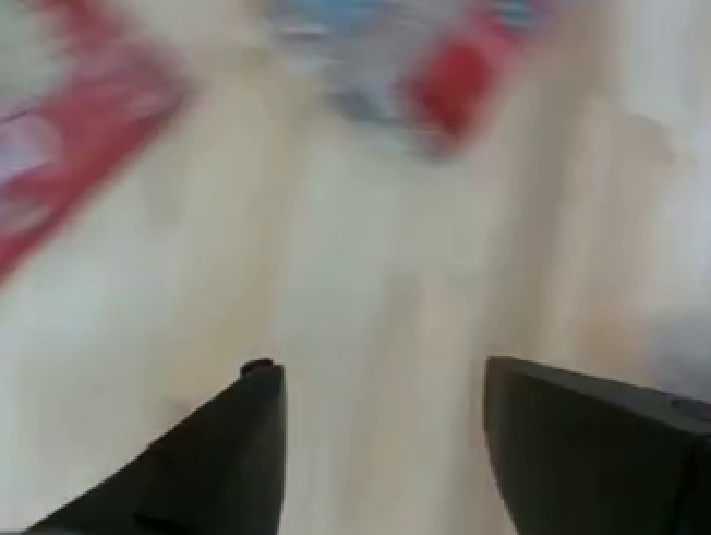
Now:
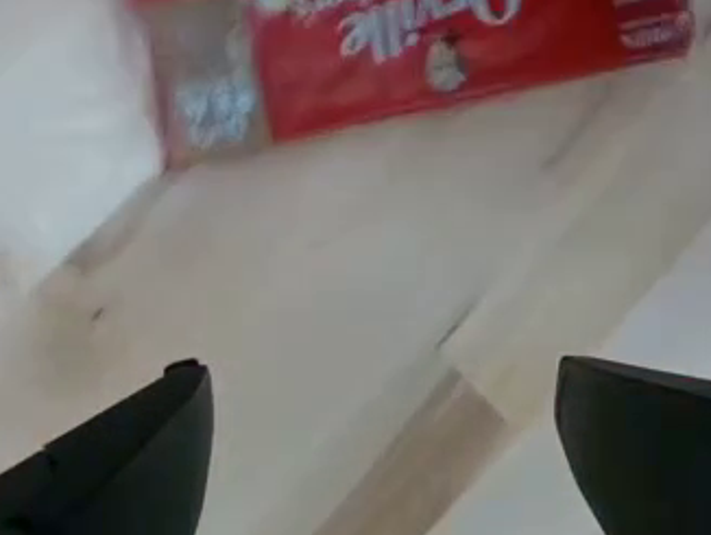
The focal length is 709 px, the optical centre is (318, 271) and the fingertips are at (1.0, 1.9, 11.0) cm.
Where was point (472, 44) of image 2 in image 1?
[39, 183]
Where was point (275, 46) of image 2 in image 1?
out of view
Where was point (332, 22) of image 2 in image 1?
out of view
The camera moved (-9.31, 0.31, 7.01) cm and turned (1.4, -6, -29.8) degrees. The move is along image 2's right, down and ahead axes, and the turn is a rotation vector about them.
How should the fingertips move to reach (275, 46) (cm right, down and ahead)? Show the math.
Same point in image 1: out of view, so can't triangulate
Depth by eye: about 18.8 cm
Right of the camera = (x - centre x) * depth / focal length = (275 - 318) * 18.8 / 709 = -1.1 cm
Down from the camera = (y - centre y) * depth / focal length = (46 - 271) * 18.8 / 709 = -6.0 cm
Offset = (right, down, depth) - fingertips = (-1.1, -6.0, 18.8) - (1.0, 1.9, 11.0) = (-2.1, -7.9, 7.8) cm
Would the fingertips close on that exact spot? no
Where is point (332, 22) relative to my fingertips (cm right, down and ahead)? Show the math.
Same point in image 1: out of view, so can't triangulate
Depth by eye: about 18.8 cm
Right of the camera = (x - centre x) * depth / focal length = (332 - 318) * 18.8 / 709 = 0.4 cm
Down from the camera = (y - centre y) * depth / focal length = (22 - 271) * 18.8 / 709 = -6.6 cm
Offset = (right, down, depth) - fingertips = (0.4, -6.6, 18.8) - (1.0, 1.9, 11.0) = (-0.6, -8.5, 7.8) cm
Would the fingertips close on that exact spot? no
